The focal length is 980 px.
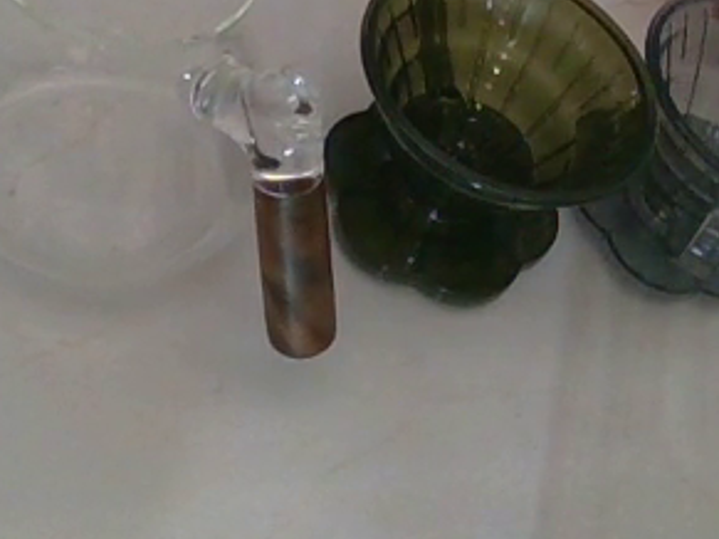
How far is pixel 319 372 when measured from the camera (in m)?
0.338

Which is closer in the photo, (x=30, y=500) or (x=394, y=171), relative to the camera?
(x=30, y=500)

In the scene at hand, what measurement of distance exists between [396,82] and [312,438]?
0.417 ft

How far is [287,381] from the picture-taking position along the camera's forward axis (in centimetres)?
33.3

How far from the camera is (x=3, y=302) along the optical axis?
31.8 cm

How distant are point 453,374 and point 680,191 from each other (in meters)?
0.104

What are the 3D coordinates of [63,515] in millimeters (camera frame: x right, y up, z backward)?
(-88, -73, -292)

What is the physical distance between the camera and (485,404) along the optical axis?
349 millimetres

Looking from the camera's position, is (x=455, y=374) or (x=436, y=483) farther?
(x=455, y=374)

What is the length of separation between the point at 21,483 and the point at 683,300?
0.260 metres

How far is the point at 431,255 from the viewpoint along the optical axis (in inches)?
14.24

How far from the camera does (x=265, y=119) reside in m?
0.256

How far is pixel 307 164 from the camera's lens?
0.263 metres

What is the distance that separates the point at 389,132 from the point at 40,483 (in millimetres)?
159

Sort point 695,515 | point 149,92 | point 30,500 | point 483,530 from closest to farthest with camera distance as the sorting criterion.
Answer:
point 30,500, point 483,530, point 695,515, point 149,92

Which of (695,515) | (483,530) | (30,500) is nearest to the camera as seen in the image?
(30,500)

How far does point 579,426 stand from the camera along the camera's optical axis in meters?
0.356

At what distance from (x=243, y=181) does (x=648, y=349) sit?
170mm

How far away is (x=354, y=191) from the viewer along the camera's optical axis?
365mm

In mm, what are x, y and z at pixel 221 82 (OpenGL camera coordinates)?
(-38, 51, -264)

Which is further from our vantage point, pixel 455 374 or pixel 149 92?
pixel 149 92

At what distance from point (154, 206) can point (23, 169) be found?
48 millimetres

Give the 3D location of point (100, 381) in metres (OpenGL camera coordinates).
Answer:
(-0.083, -0.036, -0.315)
